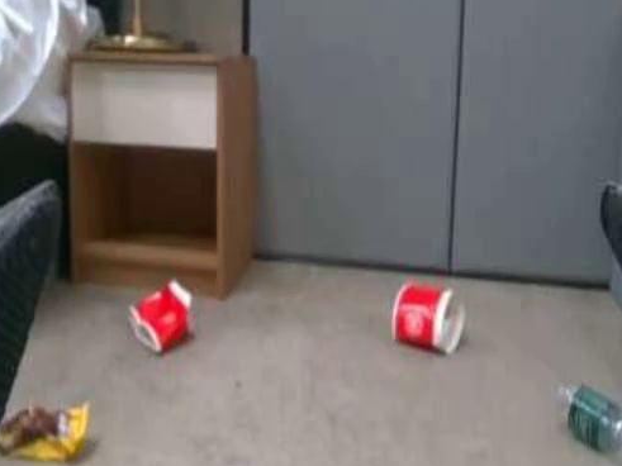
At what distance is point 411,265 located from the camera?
1.722 m

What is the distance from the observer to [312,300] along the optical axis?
1472 mm

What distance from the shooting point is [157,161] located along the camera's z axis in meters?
1.694

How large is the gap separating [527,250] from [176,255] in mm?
911

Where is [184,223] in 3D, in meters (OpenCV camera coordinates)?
(-0.357, -0.021, 1.712)

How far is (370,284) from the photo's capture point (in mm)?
1595

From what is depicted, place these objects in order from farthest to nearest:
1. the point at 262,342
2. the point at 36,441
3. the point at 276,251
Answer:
the point at 276,251, the point at 262,342, the point at 36,441

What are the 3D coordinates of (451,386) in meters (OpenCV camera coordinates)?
(0.247, 0.204, 1.124)

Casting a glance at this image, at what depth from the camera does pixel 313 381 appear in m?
1.125

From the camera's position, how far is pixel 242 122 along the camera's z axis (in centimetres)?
156.3

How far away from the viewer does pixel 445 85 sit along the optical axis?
5.268 ft

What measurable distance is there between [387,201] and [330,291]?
289 millimetres

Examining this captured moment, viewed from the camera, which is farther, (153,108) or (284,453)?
(153,108)

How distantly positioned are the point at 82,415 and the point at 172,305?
0.394 m

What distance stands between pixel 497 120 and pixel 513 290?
32.6cm

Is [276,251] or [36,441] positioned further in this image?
[276,251]

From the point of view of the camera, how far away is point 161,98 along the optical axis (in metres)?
1.387

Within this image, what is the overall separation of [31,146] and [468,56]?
1066mm

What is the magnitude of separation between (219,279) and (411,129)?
58.9 cm

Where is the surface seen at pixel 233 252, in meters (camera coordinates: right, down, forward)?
(-0.197, 0.035, 1.549)

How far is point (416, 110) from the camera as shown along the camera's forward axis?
1.632 m

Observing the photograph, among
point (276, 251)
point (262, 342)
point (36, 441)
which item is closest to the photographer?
point (36, 441)
